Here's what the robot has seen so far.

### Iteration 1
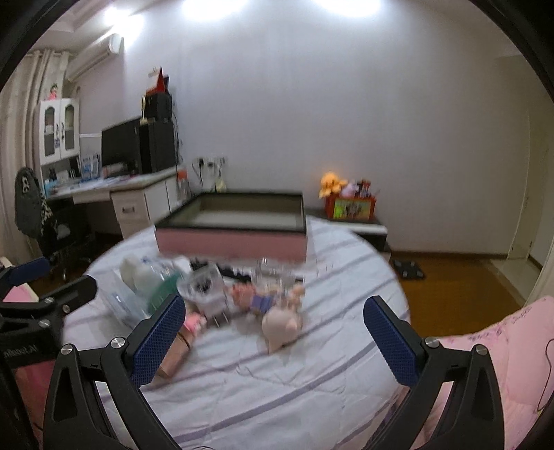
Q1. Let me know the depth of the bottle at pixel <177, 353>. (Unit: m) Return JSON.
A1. {"result_m": 0.16}


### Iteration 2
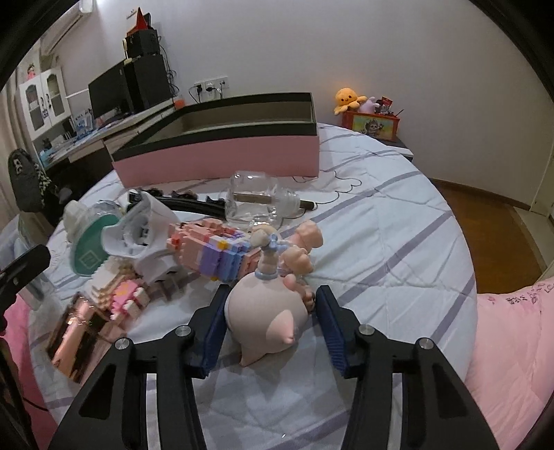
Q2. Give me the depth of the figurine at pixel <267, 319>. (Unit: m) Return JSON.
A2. {"result_m": 0.08}

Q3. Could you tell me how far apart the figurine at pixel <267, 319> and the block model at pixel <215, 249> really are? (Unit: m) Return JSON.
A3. {"result_m": 0.04}

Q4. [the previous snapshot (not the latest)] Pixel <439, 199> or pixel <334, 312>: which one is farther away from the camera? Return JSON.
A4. {"result": "pixel <439, 199>"}

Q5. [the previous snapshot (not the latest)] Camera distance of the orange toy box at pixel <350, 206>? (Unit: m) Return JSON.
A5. {"result_m": 1.29}

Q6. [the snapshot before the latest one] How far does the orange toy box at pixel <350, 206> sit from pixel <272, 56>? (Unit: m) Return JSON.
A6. {"result_m": 1.19}

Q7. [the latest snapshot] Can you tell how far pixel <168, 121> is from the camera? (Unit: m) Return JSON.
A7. {"result_m": 0.33}

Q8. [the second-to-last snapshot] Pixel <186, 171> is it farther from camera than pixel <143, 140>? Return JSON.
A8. {"result": true}

